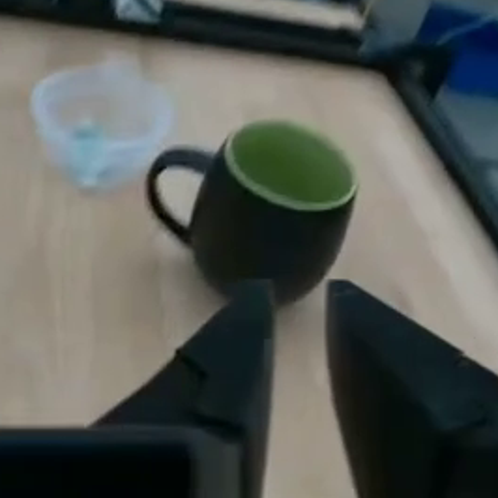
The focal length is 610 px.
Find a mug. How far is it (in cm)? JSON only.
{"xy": [264, 231], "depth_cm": 35.1}
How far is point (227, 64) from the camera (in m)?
0.663
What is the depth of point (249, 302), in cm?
9.4
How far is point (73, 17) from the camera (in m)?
0.641
